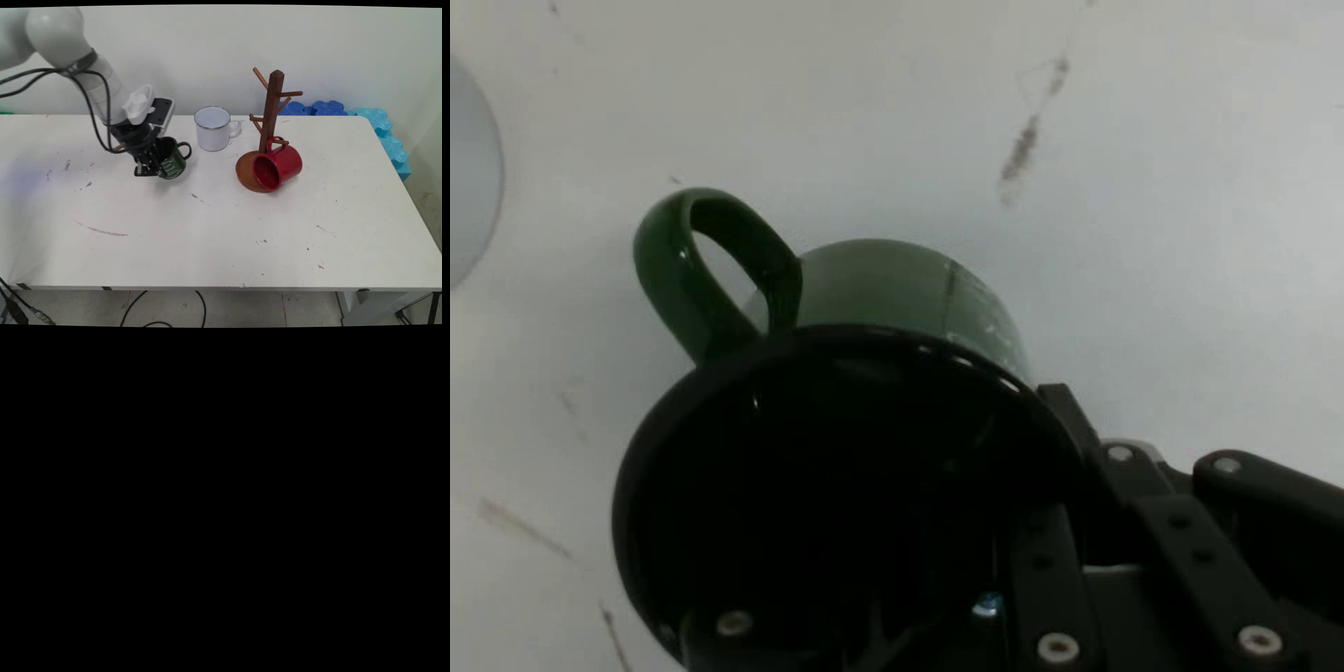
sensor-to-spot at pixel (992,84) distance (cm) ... 27
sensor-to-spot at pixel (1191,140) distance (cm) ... 26
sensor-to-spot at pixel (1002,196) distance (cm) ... 27
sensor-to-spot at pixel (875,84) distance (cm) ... 27
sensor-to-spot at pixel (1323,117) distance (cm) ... 26
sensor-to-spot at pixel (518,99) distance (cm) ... 29
